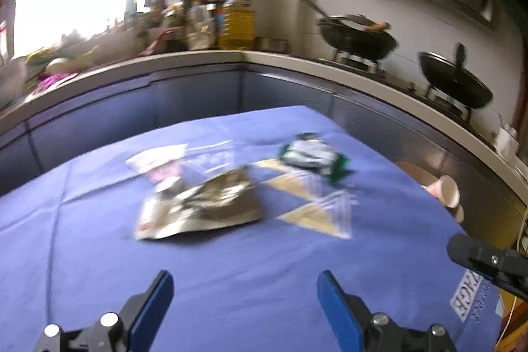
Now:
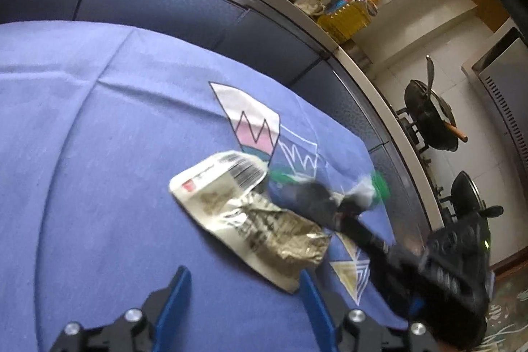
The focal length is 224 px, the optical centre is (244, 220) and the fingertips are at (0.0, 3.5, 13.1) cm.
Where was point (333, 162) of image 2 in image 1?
[256, 141]
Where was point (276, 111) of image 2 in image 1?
[184, 142]
